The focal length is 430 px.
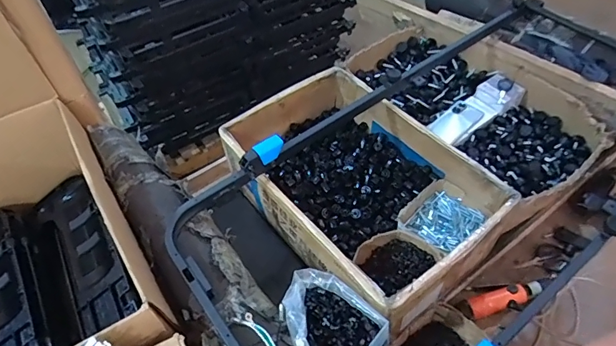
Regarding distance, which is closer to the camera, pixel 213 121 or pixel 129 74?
pixel 129 74

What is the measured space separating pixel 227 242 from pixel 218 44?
126.9 centimetres

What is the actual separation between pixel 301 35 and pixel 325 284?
1.94m

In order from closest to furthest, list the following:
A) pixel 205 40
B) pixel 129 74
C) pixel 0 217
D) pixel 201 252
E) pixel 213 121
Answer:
1. pixel 201 252
2. pixel 0 217
3. pixel 129 74
4. pixel 205 40
5. pixel 213 121

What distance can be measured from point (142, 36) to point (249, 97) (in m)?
0.66

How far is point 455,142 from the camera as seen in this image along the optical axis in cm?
104.1

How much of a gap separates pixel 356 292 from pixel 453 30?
80.7cm

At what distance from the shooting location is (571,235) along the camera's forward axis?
949mm

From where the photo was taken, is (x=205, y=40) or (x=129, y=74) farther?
(x=205, y=40)

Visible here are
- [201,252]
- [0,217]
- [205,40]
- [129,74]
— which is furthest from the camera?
[205,40]

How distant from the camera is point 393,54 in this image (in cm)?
123.0

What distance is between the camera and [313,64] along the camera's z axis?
2.20 meters

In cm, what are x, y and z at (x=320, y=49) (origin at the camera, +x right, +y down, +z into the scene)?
(6.8, -65.5, 228.6)

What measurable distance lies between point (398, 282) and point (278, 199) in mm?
279

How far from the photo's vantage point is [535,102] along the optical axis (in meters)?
1.03

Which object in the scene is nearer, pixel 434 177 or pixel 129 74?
pixel 434 177

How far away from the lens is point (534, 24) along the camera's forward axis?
108.7 cm

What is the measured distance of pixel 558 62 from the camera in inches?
39.53

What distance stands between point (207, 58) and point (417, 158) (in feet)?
3.97

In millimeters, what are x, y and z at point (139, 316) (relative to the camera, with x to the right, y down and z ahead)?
(-225, 191, 572)

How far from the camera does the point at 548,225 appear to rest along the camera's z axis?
974 millimetres

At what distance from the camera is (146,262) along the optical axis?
28.86 inches

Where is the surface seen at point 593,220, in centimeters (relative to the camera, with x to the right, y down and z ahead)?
(64.3, 10.6, 96.8)
